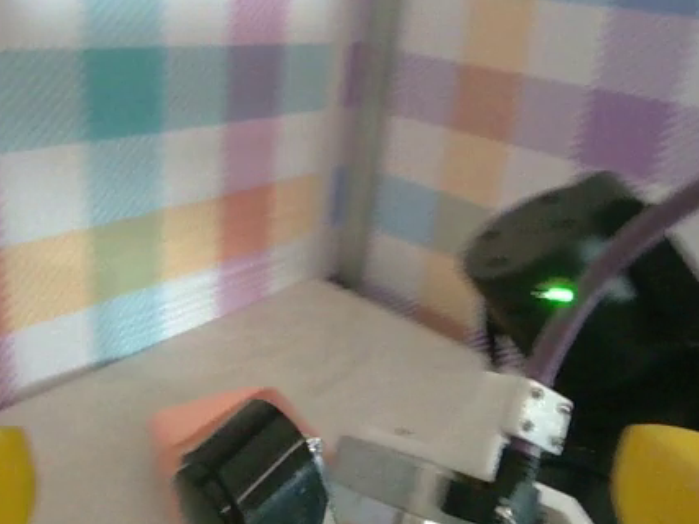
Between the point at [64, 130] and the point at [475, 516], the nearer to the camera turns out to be the point at [475, 516].
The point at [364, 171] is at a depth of 93.6 cm.
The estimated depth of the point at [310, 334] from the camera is 81.8 cm.
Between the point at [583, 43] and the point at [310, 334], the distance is 47.4 cm.
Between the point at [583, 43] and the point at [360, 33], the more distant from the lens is the point at [360, 33].
